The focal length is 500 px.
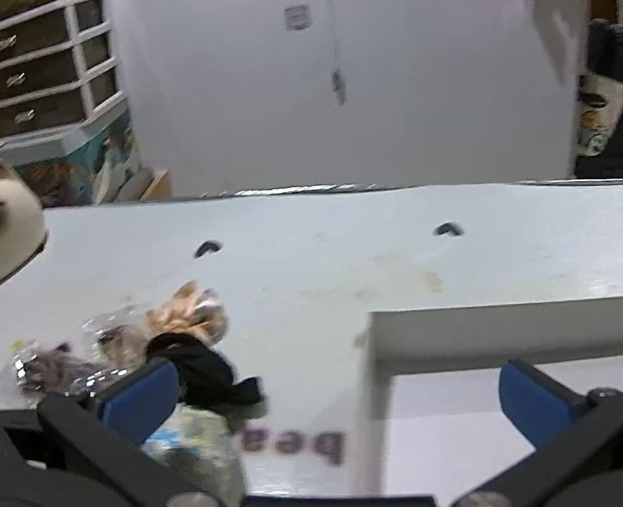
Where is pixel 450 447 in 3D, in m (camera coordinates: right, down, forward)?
(0.090, 0.127, 0.299)

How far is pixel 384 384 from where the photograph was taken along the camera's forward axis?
1.157ft

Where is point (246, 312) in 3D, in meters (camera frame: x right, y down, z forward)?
(-0.059, 0.053, 0.444)

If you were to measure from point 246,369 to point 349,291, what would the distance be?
0.122m

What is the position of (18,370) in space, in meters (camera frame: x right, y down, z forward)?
(-0.279, 0.111, 0.403)

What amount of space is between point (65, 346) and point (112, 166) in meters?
0.812

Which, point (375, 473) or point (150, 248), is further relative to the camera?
point (150, 248)

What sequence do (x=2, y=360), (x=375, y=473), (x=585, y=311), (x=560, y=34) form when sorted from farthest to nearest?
(x=560, y=34)
(x=2, y=360)
(x=585, y=311)
(x=375, y=473)

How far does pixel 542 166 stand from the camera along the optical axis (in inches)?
46.09

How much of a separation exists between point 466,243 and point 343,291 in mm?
138

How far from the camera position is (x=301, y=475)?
0.993ft

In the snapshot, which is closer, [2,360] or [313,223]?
[2,360]

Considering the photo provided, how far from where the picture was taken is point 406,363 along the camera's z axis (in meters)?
0.364

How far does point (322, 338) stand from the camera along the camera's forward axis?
40.6 cm

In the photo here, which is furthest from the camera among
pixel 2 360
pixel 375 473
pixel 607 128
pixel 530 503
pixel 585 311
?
pixel 607 128

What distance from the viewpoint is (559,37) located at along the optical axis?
976 mm

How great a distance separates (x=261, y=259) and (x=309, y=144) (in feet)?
2.506

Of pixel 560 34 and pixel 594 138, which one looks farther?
pixel 594 138

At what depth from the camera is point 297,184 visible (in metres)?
1.283

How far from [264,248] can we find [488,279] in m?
0.231

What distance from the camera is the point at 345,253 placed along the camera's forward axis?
499 mm

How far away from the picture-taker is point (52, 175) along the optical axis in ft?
3.227

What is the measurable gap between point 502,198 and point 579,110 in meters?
0.790
